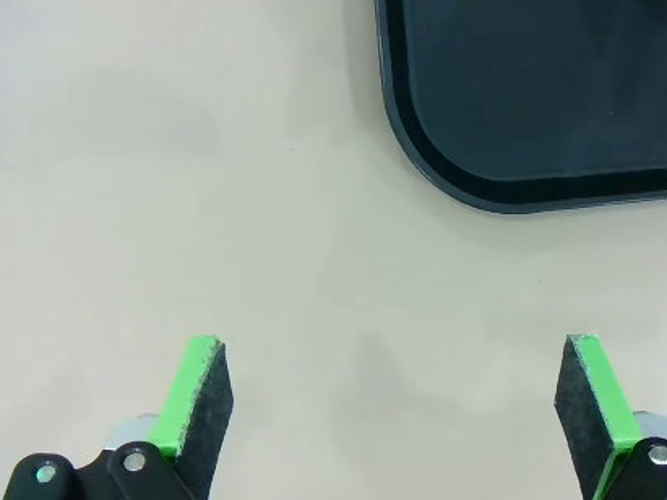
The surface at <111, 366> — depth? 26.9 cm
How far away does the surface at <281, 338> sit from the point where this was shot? 27.1 cm
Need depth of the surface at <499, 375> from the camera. 27.9 cm
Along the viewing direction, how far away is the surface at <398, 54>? 25.2 cm
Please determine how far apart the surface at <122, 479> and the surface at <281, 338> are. 18.3 cm
